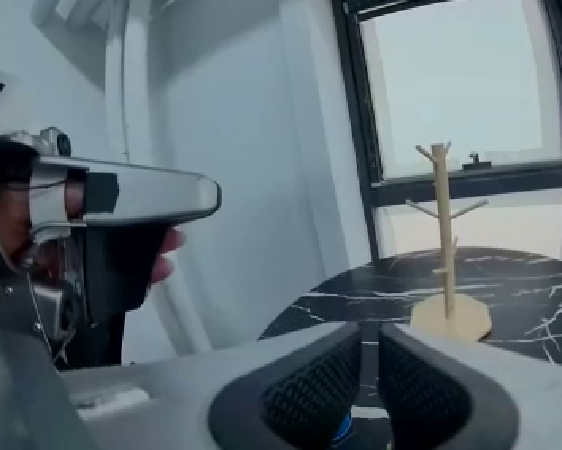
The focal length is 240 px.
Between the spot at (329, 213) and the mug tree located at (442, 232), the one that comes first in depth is the mug tree located at (442, 232).
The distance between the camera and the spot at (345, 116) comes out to 31.7 inches.
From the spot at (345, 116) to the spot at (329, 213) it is 15.1 inches.
